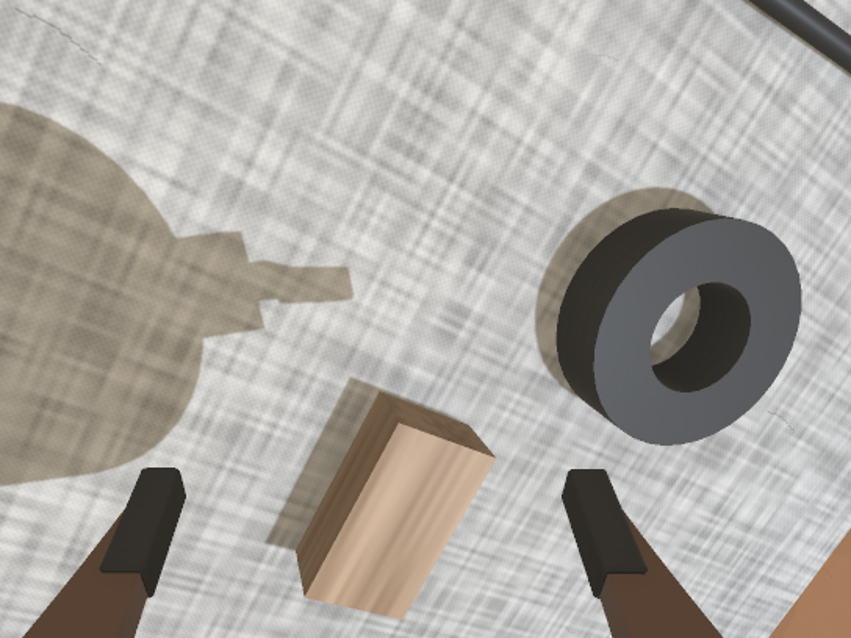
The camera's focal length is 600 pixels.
Q1. how far is the roll of tape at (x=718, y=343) away from the gripper tips
Report lengths in cm. Just the number.
A1. 13

Q2. Compute the lateral displacement of the point at (x=818, y=632) from the center of the fingertips. Report lengths in cm. Just the number. Use signs: + is left.
A2. -19

Q3. How far is the fingertip position from the block? Report lengths in cm. Just the number.
A3. 6

Q4. Please report the distance between the fingertips and the point at (x=371, y=440). Report lengths in cm. Just the number.
A4. 5

Q5. Left or right: where is the point at (x=423, y=598) relative to the jaws?
A5. right

Q6. Work out how far the point at (x=818, y=632) is from the camera's viewpoint. Report lengths in cm. Just the number.
A6. 26

